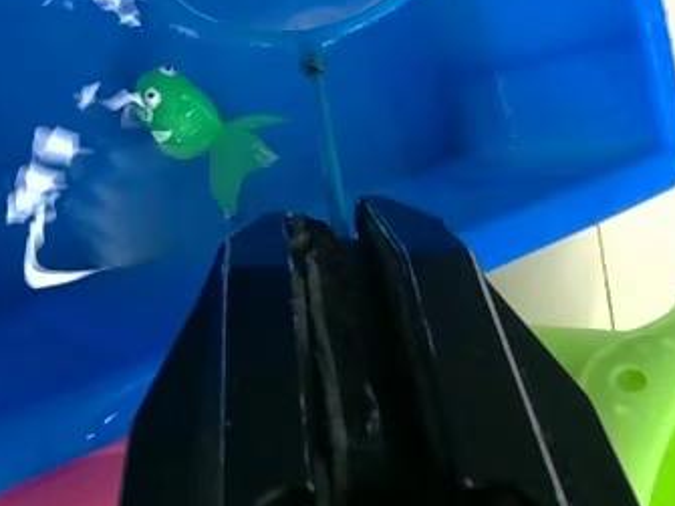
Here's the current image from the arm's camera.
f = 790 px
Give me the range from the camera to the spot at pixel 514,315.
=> Approx. 71 millimetres
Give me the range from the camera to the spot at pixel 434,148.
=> Approx. 242 millimetres
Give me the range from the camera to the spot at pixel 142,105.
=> Approx. 181 millimetres
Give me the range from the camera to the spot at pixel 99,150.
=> Approx. 181 millimetres
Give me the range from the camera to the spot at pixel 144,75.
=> Approx. 182 millimetres
